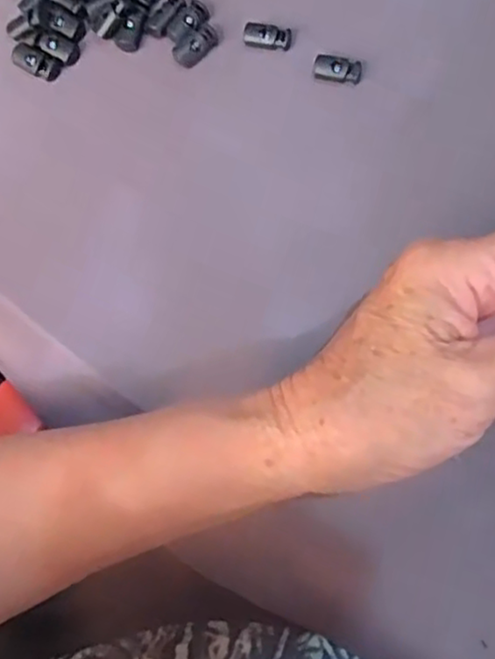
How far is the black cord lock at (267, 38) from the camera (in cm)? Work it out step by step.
Opposite edges: (242, 32), (291, 40)
True size ≈ 2.2 cm
Apparent size = √((291 - 242)² + (40 - 32)²) = 50 px
Focal length ≈ 700 px
Distance from the camera = focal length · true size / apparent size = 700 · 2.2 / 50 = 30.8 cm
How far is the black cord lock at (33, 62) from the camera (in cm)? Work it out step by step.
Opposite edges: (12, 50), (59, 74)
True size ≈ 2.4 cm
Apparent size = √((59 - 12)² + (74 - 50)²) = 53 px
Distance from the camera = focal length · true size / apparent size = 700 · 2.4 / 53 = 31.7 cm
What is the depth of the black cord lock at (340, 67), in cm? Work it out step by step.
Opposite edges: (313, 65), (362, 73)
True size ≈ 2.2 cm
Apparent size = √((362 - 313)² + (73 - 65)²) = 50 px
Distance from the camera = focal length · true size / apparent size = 700 · 2.2 / 50 = 30.8 cm
